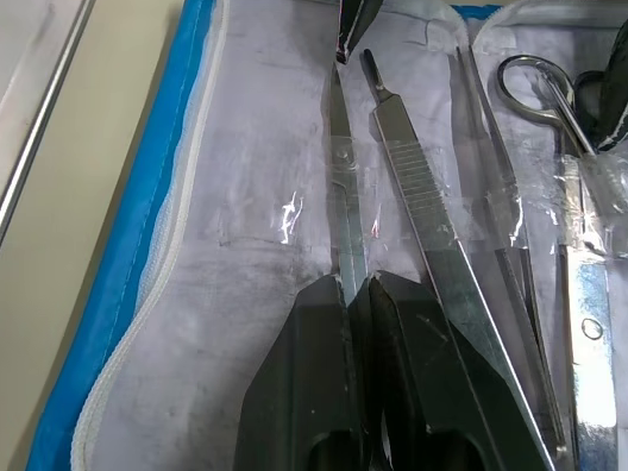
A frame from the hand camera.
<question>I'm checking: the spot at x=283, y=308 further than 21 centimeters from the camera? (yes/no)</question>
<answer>No.</answer>
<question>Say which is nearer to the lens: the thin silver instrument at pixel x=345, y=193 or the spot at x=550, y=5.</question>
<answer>The thin silver instrument at pixel x=345, y=193.</answer>
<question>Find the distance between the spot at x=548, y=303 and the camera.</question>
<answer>Roughly 10.3 centimeters.</answer>
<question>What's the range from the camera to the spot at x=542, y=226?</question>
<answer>Roughly 11.2 centimeters.</answer>
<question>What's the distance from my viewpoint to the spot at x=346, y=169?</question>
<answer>Roughly 11.8 centimeters.</answer>
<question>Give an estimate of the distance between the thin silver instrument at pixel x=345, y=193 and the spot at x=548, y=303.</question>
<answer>Roughly 5.2 centimeters.</answer>
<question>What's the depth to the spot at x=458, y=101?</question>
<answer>Roughly 13.6 centimeters.</answer>
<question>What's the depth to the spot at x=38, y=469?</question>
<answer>Roughly 7.9 centimeters.</answer>
